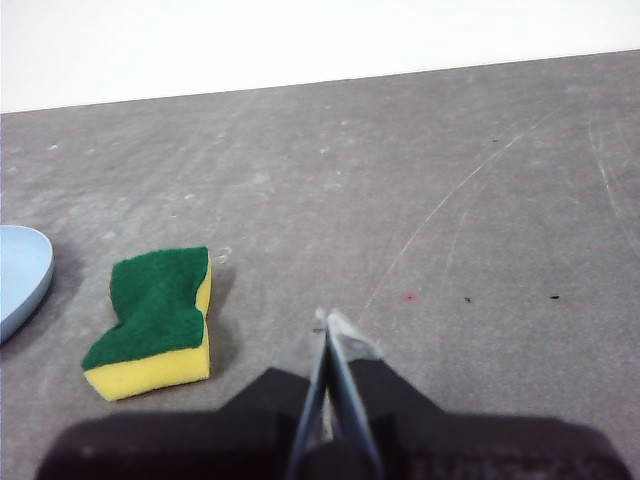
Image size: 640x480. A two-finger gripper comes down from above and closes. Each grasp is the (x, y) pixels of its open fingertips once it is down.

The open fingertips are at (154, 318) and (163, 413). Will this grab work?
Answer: No

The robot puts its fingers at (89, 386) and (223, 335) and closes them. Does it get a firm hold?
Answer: Yes

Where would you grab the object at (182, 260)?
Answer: [[96, 332], [228, 304]]

